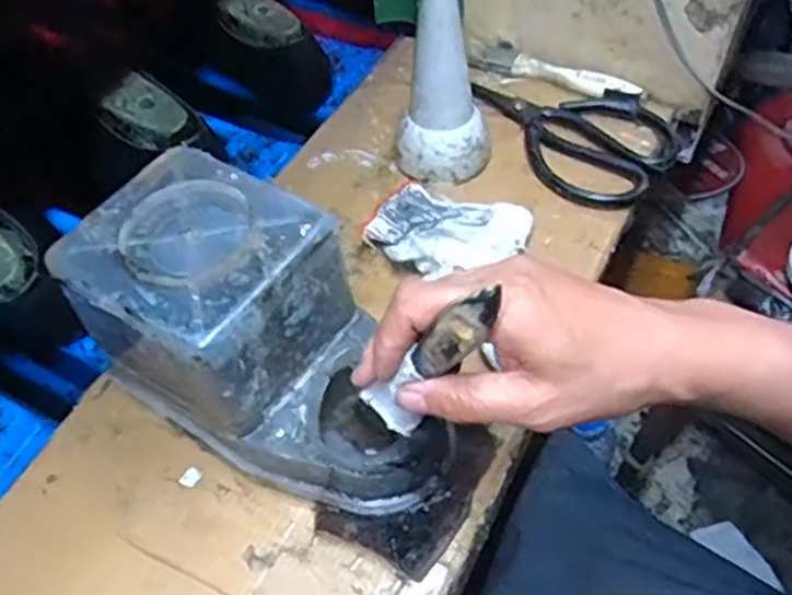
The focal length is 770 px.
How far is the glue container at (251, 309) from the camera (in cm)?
39.6
